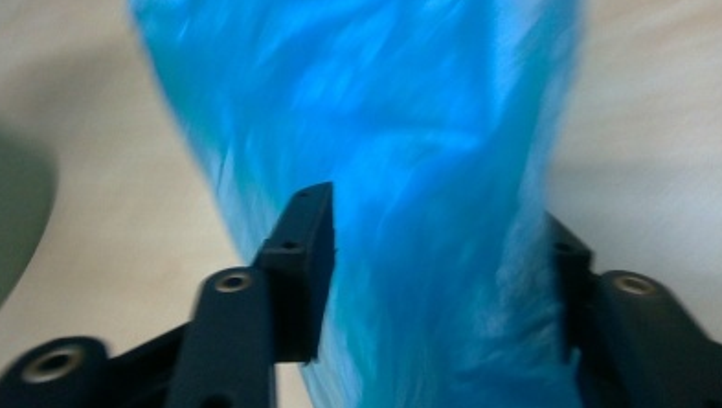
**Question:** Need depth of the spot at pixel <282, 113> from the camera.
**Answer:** 0.185 m

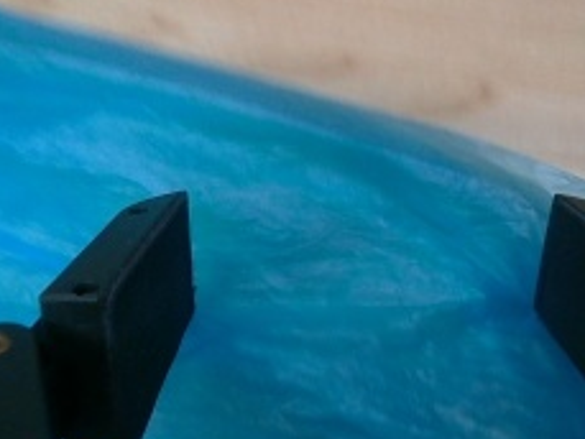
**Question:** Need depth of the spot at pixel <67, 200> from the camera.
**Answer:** 0.128 m

